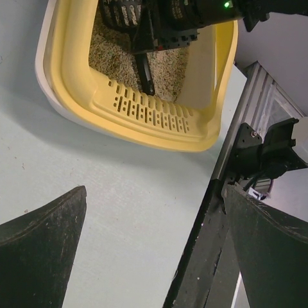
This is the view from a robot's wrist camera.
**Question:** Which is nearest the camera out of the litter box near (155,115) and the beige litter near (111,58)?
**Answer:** litter box

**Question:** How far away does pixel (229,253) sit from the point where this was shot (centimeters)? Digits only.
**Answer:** 46.7

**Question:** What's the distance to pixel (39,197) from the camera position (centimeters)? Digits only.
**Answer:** 33.0

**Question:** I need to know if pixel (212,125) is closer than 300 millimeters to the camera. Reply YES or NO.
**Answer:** NO

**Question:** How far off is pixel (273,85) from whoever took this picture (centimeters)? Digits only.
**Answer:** 68.4

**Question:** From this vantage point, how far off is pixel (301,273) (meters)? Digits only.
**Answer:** 0.066

